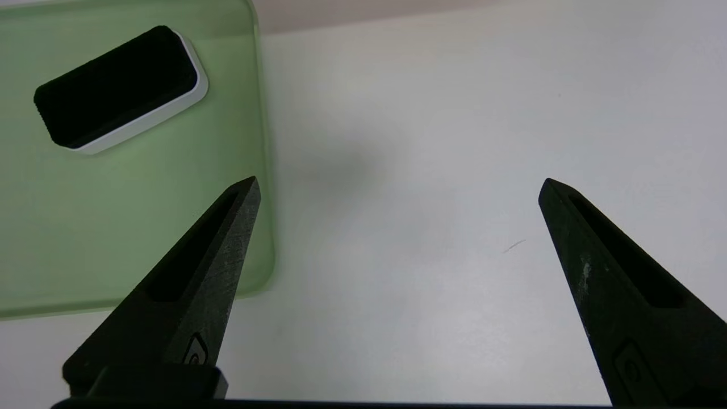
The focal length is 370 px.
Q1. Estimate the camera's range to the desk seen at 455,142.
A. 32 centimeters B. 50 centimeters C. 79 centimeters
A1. A. 32 centimeters

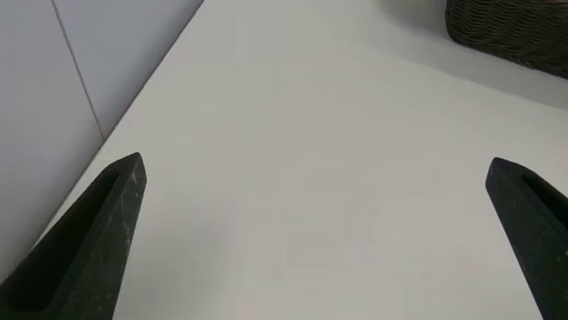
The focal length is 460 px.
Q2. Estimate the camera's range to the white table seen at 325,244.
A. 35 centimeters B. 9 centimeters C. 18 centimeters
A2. A. 35 centimeters

